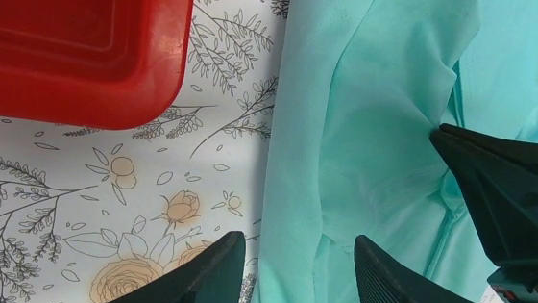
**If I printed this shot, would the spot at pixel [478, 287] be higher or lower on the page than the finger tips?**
lower

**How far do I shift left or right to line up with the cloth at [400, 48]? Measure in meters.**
0.06 m right

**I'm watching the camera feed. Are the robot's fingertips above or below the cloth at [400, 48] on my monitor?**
below

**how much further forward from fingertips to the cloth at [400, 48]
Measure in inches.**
4 in

